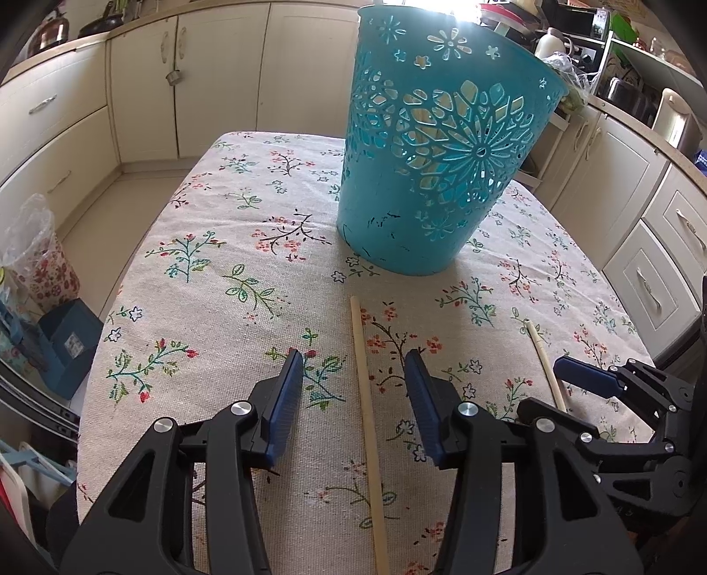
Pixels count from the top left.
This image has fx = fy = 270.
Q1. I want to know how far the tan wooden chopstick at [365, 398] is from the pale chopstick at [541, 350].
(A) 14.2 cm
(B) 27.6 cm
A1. A

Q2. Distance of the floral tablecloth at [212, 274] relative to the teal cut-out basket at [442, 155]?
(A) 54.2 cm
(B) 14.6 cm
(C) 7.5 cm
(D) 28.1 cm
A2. B

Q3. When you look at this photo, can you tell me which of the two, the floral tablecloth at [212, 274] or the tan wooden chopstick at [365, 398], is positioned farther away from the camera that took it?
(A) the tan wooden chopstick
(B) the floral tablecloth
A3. B

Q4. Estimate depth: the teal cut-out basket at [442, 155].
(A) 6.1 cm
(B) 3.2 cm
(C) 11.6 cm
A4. C

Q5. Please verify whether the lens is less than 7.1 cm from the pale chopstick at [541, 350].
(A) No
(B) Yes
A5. A

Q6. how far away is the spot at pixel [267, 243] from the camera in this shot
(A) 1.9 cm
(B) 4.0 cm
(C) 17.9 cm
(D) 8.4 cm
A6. C

